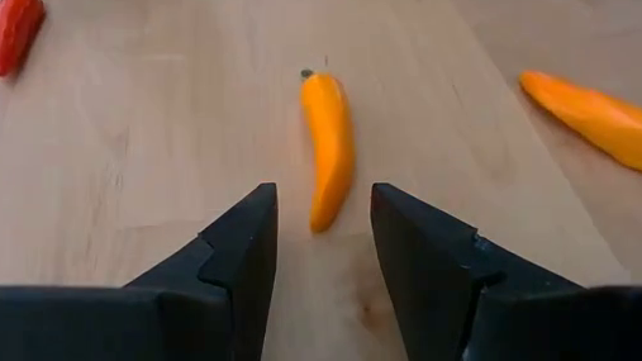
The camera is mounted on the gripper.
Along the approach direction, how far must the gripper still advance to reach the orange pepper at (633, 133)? 23 mm
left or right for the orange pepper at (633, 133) Right
